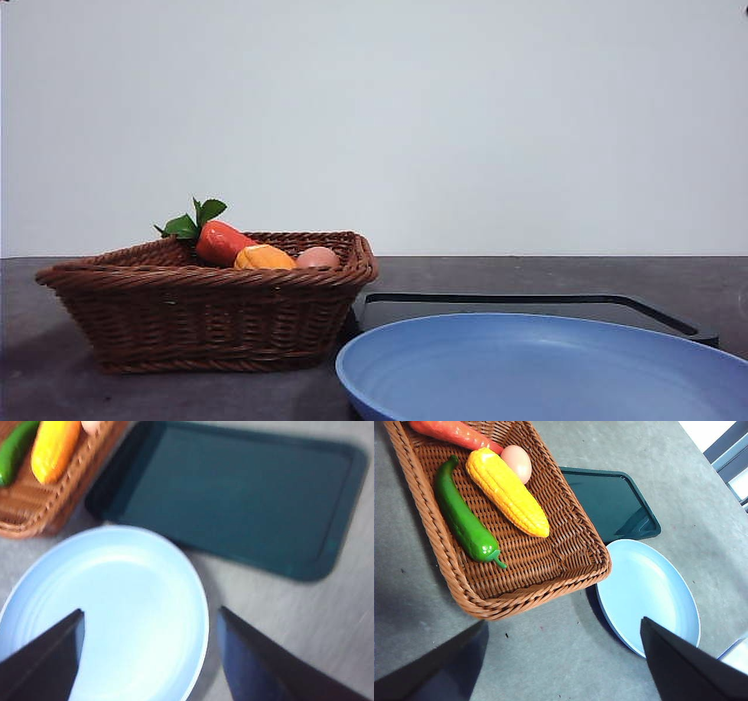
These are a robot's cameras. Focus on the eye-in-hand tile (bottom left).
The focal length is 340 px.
left or right from the gripper to the flat dark tray at (x=235, y=491):
Right.
end effector approach offset of the flat dark tray at (x=235, y=491):
25 cm.
